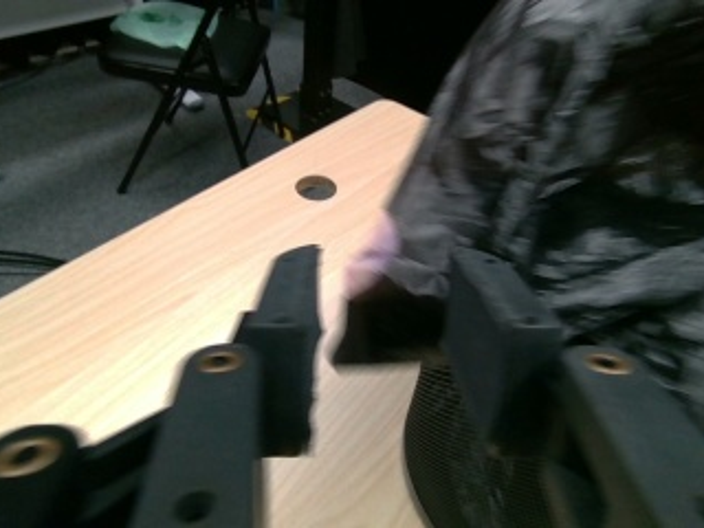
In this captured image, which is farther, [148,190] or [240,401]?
[148,190]

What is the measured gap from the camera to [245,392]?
6.5cm

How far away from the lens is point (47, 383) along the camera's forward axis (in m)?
0.375

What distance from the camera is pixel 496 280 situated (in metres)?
0.089

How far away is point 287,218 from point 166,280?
0.488ft

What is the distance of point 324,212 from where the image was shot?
55.2 centimetres

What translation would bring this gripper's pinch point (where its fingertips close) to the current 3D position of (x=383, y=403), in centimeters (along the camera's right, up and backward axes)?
(1.8, -10.7, -27.8)

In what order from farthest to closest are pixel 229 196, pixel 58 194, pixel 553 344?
pixel 58 194
pixel 229 196
pixel 553 344

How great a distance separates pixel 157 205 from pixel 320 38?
31.39 inches

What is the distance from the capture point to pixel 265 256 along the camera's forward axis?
0.493m

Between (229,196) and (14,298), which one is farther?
(229,196)

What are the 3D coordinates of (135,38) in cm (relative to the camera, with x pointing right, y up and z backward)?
(-57.5, 59.9, -125.2)

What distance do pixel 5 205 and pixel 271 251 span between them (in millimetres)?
1317

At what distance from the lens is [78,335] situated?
408 millimetres

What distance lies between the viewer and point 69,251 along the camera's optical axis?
130.2 centimetres

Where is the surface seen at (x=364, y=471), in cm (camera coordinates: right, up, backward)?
(0.9, -15.4, -35.3)

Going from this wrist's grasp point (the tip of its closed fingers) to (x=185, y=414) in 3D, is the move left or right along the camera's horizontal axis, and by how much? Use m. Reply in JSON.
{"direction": "left", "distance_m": 0.029}

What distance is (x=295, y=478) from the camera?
345 mm

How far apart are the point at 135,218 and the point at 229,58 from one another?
547 millimetres

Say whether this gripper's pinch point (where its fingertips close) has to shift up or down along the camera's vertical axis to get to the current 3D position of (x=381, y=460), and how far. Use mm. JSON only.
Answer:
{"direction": "down", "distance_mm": 141}

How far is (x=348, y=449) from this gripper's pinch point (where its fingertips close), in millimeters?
284

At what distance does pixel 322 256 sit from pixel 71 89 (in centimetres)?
189.9

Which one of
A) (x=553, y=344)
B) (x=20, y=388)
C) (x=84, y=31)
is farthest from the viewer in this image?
(x=84, y=31)

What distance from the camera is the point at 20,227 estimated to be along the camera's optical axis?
4.412 feet

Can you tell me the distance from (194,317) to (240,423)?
397 millimetres

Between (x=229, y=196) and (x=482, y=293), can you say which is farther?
(x=229, y=196)

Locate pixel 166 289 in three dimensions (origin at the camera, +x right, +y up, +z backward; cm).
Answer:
(-17.7, -2.4, -45.2)
